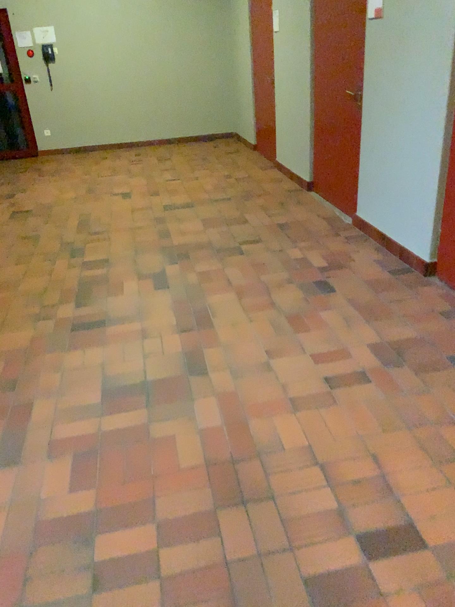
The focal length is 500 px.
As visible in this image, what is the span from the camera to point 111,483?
1.83m

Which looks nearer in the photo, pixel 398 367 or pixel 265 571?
pixel 265 571

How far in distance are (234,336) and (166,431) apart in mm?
788

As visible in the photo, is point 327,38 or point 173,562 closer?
point 173,562

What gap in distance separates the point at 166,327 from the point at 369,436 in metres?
1.31

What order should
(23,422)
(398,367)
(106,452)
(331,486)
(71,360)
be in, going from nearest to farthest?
(331,486)
(106,452)
(23,422)
(398,367)
(71,360)

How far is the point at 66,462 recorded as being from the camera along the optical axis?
1941mm

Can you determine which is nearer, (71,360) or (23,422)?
(23,422)

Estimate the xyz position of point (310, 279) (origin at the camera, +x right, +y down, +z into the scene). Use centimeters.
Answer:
(55, -11, 330)

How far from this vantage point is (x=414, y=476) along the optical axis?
178 cm

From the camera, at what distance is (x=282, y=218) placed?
177 inches

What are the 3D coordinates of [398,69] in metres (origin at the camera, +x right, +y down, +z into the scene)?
(1.08, -1.44, 3.18)

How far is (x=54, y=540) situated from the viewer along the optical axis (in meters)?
1.62

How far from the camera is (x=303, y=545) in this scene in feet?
5.10

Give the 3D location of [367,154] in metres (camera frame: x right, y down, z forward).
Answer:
(1.06, -1.07, 3.79)

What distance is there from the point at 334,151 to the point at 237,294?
200 centimetres

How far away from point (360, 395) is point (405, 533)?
692 millimetres

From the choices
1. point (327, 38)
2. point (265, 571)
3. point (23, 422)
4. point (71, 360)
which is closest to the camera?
point (265, 571)

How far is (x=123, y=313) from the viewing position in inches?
119

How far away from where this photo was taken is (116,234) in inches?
172

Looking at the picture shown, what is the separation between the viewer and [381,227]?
374cm

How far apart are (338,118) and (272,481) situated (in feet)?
11.1

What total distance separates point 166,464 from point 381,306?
1.62m
